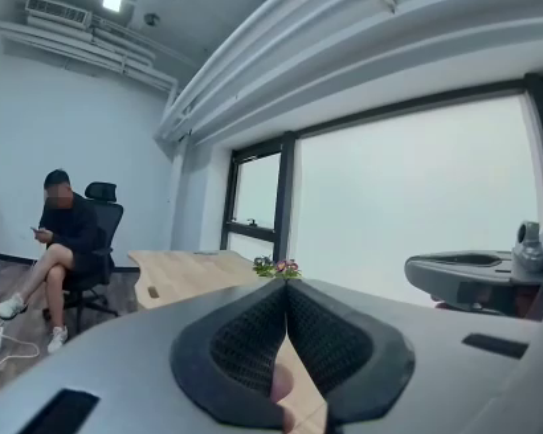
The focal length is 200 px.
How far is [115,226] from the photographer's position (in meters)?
1.560

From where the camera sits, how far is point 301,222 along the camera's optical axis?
156.2 cm

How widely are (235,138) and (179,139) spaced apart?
3.688ft

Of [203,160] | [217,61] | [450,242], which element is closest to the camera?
[450,242]

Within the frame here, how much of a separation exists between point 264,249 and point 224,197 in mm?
803

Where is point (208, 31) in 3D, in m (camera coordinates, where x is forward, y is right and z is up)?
(1.762, -0.815, 2.238)

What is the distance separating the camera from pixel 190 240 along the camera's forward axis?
2.294 metres

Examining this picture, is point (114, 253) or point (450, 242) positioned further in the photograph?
point (114, 253)

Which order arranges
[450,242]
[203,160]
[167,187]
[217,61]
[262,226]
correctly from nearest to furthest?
[450,242] → [217,61] → [262,226] → [203,160] → [167,187]

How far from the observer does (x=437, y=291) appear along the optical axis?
0.141 meters

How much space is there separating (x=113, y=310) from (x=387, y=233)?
219.8 centimetres

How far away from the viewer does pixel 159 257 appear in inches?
45.67

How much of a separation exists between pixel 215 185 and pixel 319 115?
4.446ft

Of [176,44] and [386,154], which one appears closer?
[386,154]

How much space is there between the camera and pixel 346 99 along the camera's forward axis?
100.2 cm

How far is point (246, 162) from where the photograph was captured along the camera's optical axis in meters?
2.092

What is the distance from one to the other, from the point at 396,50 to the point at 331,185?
0.930 m

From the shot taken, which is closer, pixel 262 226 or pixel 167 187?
pixel 262 226

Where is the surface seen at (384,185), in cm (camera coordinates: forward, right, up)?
(108.6, 67.9, 17.2)

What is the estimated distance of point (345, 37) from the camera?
0.756 meters

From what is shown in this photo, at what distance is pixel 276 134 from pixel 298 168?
1.286 ft

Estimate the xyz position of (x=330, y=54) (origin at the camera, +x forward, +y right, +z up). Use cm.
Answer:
(89.5, 34.0, 93.0)

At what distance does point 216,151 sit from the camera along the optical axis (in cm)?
211.1
